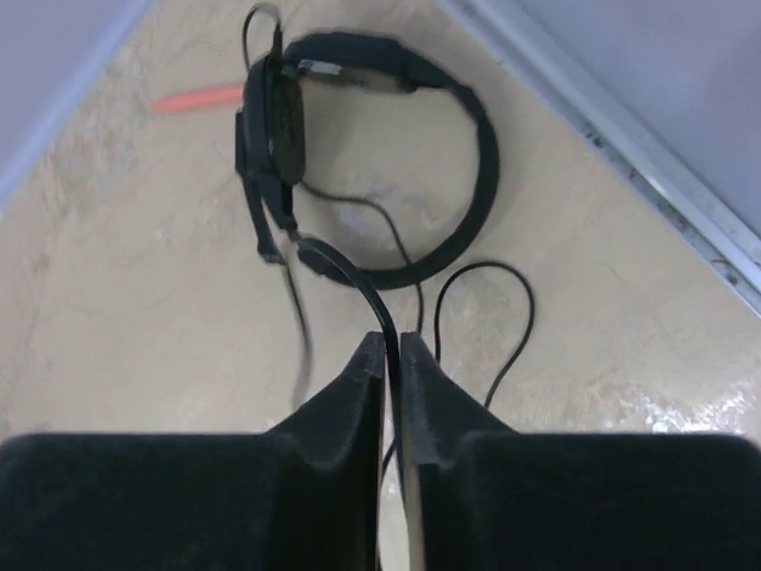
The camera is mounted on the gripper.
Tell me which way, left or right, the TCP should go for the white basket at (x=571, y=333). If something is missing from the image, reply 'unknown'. unknown
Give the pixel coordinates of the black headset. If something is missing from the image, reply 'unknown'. (x=469, y=220)
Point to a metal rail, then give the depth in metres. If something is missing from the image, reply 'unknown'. (x=723, y=273), 0.329 m
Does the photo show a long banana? No.
